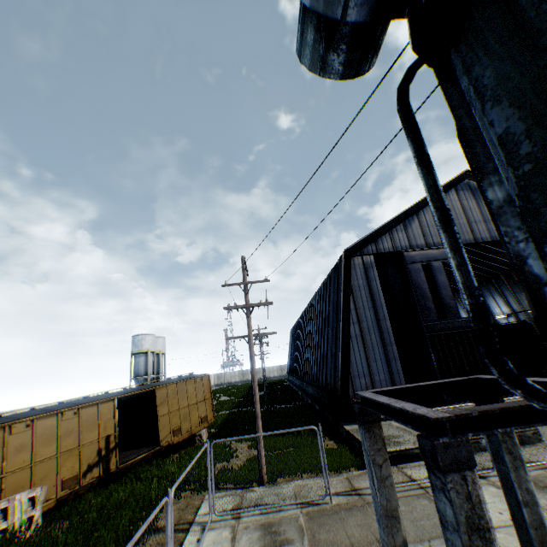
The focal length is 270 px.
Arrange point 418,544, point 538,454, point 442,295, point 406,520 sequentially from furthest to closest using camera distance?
point 442,295 > point 538,454 > point 406,520 > point 418,544

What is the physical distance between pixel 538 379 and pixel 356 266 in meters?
16.5

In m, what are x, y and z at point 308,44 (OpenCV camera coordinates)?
(0.31, -2.02, 2.42)

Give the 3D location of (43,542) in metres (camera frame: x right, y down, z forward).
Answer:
(-7.12, 8.31, 8.45)

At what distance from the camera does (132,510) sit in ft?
32.3

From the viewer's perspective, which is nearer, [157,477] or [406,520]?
[406,520]

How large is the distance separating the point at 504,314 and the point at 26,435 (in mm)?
45784

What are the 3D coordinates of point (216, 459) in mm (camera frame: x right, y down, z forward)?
(-2994, 9792, 14406)

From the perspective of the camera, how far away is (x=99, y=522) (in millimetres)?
8891

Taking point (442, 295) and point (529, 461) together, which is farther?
point (442, 295)

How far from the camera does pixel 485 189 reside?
1175 millimetres

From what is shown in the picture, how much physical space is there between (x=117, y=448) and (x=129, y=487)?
2335 mm

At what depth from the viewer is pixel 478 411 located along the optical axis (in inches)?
102

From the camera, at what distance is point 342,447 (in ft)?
44.3

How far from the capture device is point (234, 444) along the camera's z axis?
1730 cm

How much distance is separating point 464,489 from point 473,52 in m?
3.31

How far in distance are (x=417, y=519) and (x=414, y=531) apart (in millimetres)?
556

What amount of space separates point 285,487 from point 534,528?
7926 mm

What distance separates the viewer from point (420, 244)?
814 inches

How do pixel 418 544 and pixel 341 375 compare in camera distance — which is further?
pixel 341 375

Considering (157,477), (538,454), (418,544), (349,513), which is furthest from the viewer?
(157,477)

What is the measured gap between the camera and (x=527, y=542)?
4098 millimetres

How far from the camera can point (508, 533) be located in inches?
246
